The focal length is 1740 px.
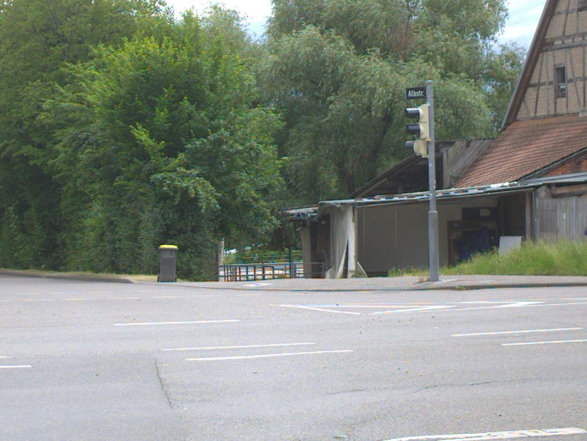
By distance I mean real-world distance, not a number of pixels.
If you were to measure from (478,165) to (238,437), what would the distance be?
52.2m

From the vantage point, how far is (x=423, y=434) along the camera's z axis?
1100cm

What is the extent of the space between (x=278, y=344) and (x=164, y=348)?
3.72 feet

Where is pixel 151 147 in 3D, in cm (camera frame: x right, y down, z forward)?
(-402, -205, 4898)

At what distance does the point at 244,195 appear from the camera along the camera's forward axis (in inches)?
1964

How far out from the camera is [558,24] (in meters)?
60.9

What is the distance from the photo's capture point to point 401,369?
14.7 metres

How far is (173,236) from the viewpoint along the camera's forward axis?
47854mm

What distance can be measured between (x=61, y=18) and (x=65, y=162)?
10009 millimetres

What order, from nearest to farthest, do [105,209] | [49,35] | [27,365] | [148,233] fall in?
1. [27,365]
2. [148,233]
3. [105,209]
4. [49,35]

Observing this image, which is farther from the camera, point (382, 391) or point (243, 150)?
point (243, 150)

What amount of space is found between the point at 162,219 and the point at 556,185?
36.6 ft

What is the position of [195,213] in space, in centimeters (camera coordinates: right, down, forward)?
(-272, -18, 4808)

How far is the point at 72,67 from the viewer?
7124cm

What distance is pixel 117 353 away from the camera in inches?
643

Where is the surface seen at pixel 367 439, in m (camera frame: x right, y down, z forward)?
(0.46, 1.35, 10.84)

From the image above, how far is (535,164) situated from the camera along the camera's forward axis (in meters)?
56.2

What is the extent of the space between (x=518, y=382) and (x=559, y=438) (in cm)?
285

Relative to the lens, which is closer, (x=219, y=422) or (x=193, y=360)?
(x=219, y=422)

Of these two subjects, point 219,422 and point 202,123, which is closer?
point 219,422

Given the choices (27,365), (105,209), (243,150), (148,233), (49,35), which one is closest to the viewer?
(27,365)

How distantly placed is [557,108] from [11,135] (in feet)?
86.6

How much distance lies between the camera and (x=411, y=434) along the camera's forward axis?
1102 cm
